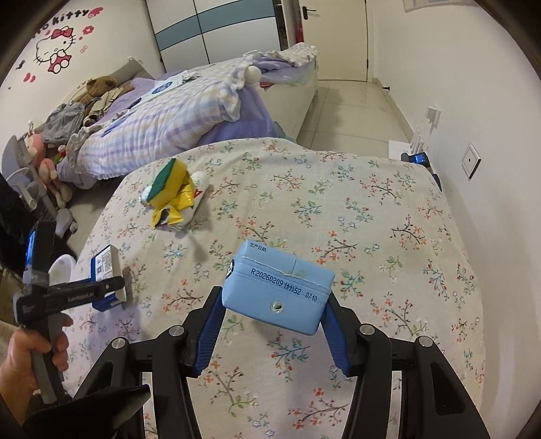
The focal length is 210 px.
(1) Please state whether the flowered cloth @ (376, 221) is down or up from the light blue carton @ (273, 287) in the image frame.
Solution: up
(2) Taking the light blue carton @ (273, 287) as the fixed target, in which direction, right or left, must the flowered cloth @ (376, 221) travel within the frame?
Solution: left
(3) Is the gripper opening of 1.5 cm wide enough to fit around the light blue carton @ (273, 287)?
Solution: no
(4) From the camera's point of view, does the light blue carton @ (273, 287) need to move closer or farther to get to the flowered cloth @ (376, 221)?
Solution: farther
